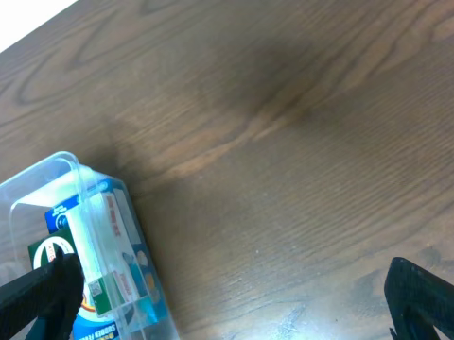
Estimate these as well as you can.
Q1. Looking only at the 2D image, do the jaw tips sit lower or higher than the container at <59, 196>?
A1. lower

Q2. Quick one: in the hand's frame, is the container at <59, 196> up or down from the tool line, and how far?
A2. down: 0.097 metres

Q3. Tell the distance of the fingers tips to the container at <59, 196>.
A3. approximately 0.309 metres

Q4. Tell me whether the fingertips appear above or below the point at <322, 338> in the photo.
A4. above

